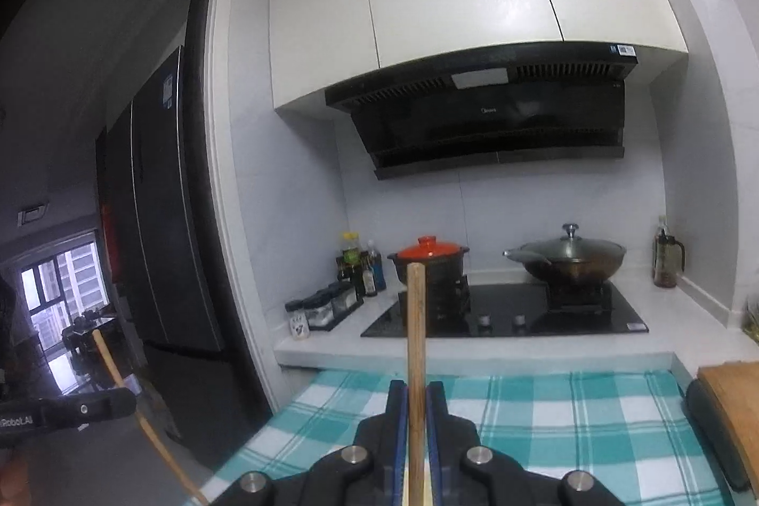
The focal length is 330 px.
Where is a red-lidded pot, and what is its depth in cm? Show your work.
Position in the image: (442, 259)
Opposite edges: (389, 258), (462, 261)
Size in pixels = sqrt((462 - 389)^2 + (261 - 258)^2) = 73 px
Real size ≈ 21.2 cm
Distance = focal length * real size / size in pixels = 330 * 21.2 / 73 = 95.8 cm
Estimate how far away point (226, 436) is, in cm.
108.7
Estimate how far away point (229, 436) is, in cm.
107.5
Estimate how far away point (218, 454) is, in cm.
121.2
